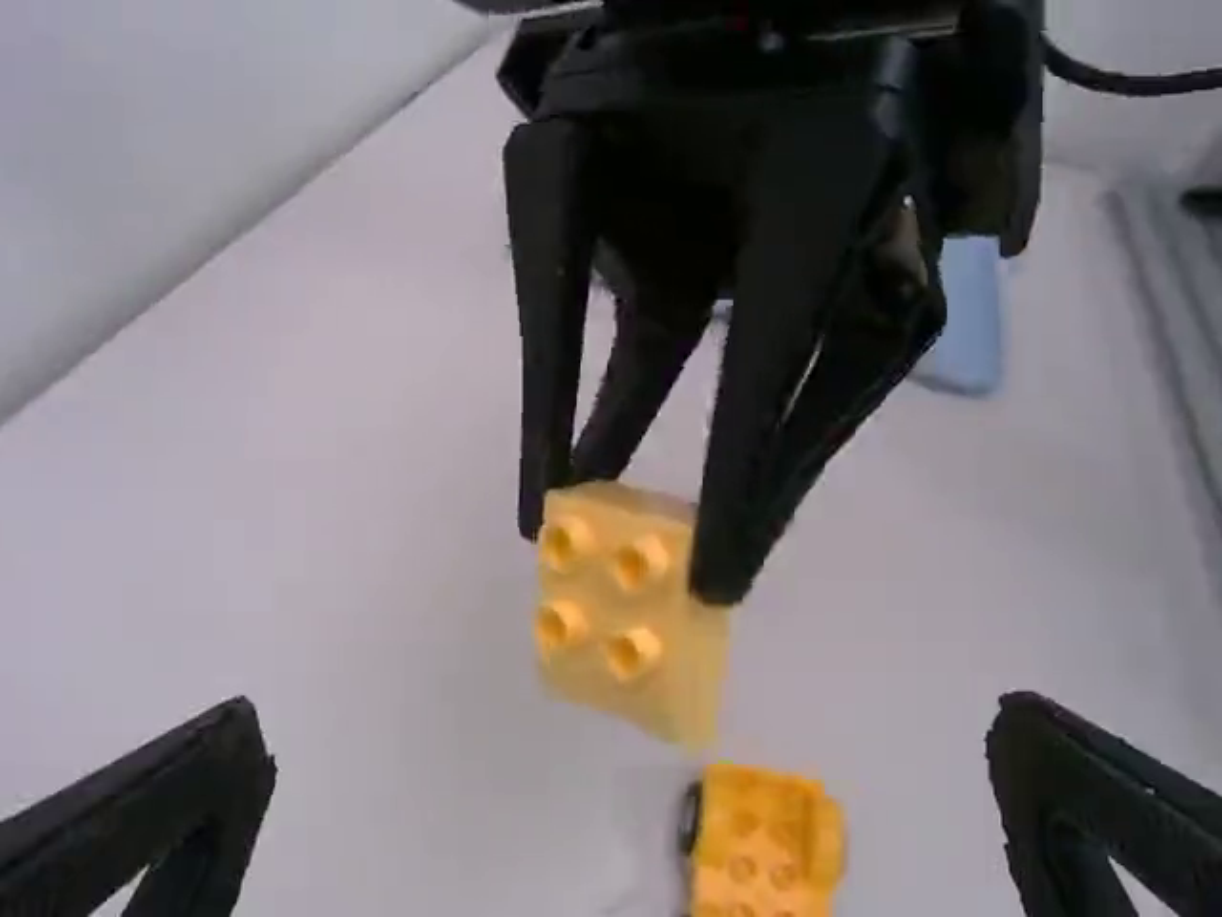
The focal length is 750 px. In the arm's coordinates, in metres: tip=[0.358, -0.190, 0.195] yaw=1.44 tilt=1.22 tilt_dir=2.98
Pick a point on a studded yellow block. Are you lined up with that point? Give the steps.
Studded yellow block: at (627, 608)
Where the gripper would land if it went straight down: below the image
Gap right in the image ≈ 0.001 m
Gap up in the image ≈ 0.031 m
Image right, in the arm's axes = (cos(yaw), sin(yaw)) = (cos(1.44), sin(1.44)) = (0.130, 0.991)
Image up, in the arm's axes = (-sin(yaw), cos(yaw)) = (-0.991, 0.130)
Move = gap right · image right + gap up · image up = 0.001 · (0.130, 0.991) + 0.031 · (-0.991, 0.130) = (-0.031, 0.005) m
New position = tip + move = (0.358, -0.190) + (-0.031, 0.005) = (0.327, -0.185) m
Distance to move = √((-0.031)² + 0.005²) = 0.031 m
Lined up (within 0.02 m)? 0.031 ≥ 0.02, so no
